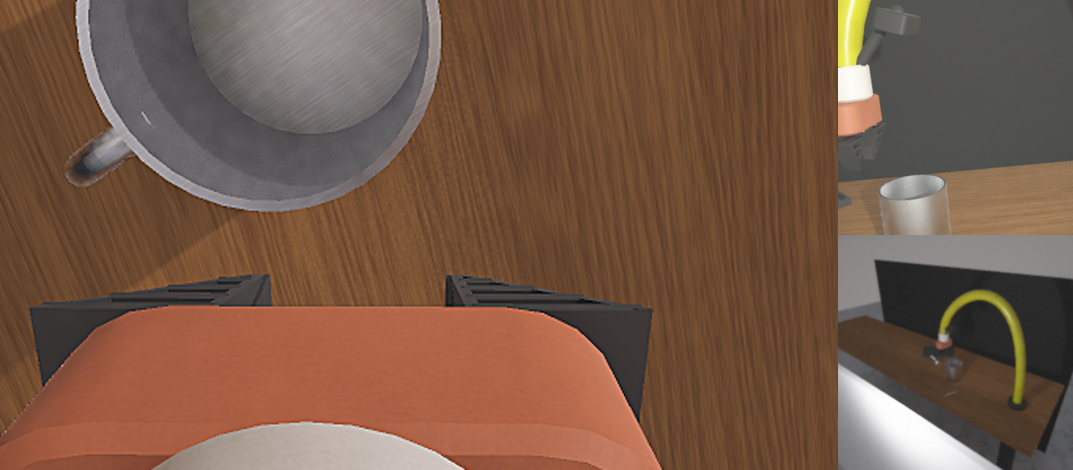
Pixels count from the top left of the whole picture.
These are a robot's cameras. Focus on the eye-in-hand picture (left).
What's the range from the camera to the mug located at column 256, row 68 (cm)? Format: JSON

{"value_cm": 28.5}

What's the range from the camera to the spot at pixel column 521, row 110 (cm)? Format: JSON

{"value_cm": 29.6}

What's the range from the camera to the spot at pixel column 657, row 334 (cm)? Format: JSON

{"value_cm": 32.7}

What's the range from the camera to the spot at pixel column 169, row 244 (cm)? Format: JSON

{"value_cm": 31.1}

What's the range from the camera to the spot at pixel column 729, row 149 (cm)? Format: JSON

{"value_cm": 30.2}

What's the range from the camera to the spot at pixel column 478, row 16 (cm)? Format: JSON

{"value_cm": 28.4}

